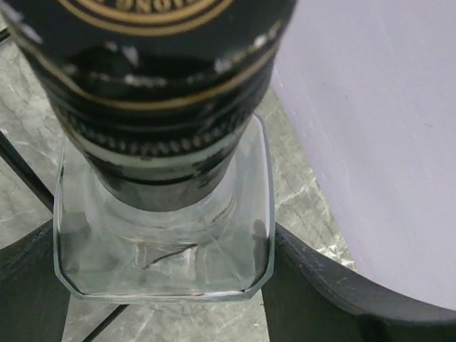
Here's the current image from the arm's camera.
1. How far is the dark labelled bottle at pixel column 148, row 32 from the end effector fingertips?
Roughly 10.4 cm.
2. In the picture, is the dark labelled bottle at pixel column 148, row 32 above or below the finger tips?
Above.
